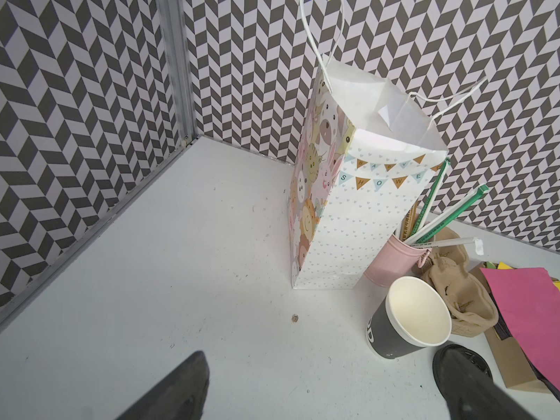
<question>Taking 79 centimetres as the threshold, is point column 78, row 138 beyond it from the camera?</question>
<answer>No.</answer>
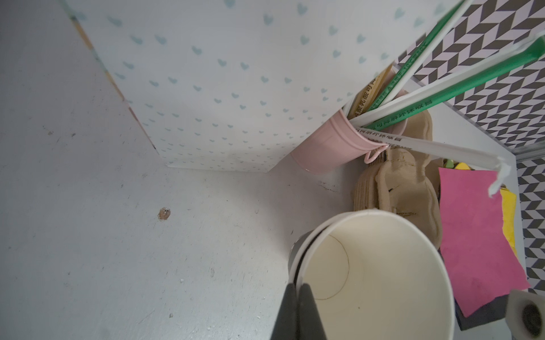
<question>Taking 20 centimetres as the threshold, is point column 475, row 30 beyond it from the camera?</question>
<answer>Yes.</answer>
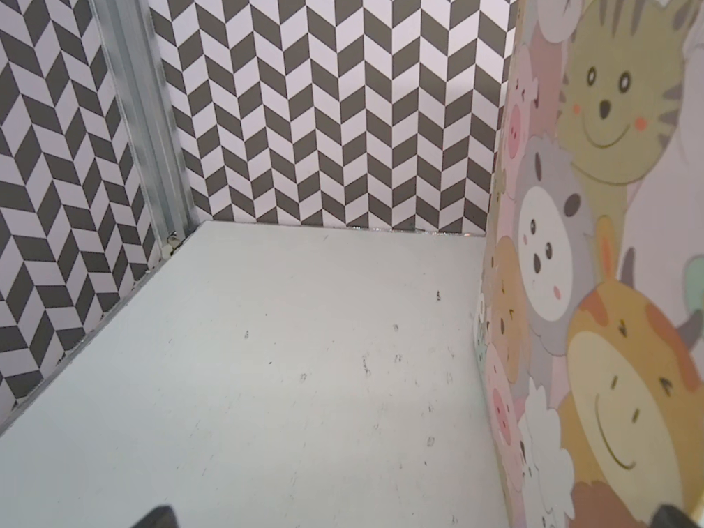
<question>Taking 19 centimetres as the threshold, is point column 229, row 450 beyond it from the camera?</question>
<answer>Yes.</answer>
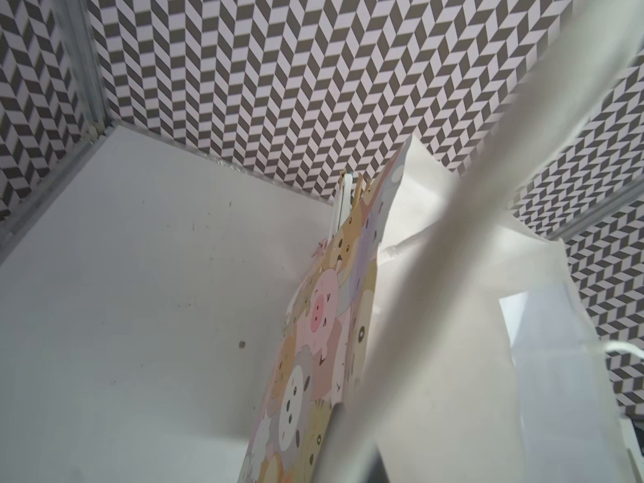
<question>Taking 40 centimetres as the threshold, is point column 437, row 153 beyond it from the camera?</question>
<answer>Yes.</answer>
